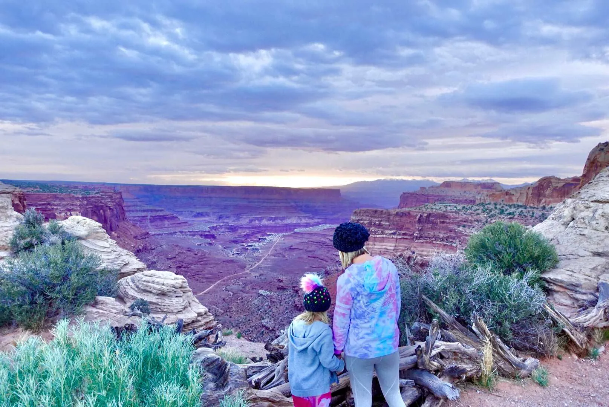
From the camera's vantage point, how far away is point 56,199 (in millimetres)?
43844

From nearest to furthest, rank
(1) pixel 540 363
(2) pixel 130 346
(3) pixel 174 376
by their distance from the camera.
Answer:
(3) pixel 174 376
(2) pixel 130 346
(1) pixel 540 363

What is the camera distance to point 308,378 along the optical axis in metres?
3.05

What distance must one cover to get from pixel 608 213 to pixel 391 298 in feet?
30.1

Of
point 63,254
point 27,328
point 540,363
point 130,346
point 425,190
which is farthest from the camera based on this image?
point 425,190

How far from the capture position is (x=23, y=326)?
22.2ft

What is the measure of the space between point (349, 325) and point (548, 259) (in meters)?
6.89

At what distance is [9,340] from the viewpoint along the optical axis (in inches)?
255

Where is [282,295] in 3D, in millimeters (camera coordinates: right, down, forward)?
(-1817, 7693, 28812)

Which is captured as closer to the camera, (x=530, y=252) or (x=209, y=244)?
(x=530, y=252)

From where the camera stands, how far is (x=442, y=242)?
3105 centimetres

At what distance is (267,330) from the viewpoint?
770 inches

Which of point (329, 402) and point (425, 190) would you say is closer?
point (329, 402)

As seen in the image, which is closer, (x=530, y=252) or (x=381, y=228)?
(x=530, y=252)

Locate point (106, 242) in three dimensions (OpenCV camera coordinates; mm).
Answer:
(-7764, 1547, 13500)

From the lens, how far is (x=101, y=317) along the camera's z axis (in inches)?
290

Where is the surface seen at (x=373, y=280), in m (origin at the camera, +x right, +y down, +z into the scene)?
(0.59, 0.65, 2.93)

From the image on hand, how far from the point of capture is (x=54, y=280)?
23.7ft

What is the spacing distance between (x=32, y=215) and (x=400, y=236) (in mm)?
30926

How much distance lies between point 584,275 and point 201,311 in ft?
35.1

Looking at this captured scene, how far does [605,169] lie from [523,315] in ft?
29.8

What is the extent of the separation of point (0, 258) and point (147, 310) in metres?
4.65

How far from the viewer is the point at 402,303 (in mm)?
5562
